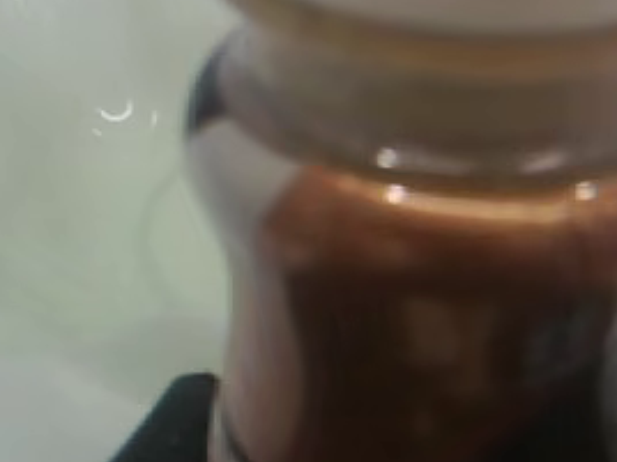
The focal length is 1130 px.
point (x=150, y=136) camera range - 30.2 centimetres
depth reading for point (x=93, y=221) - 27.4 centimetres
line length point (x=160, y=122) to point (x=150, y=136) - 0.6 centimetres
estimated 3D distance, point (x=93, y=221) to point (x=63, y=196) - 0.9 centimetres
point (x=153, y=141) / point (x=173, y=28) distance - 3.6 centimetres
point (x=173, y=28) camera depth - 31.6 centimetres
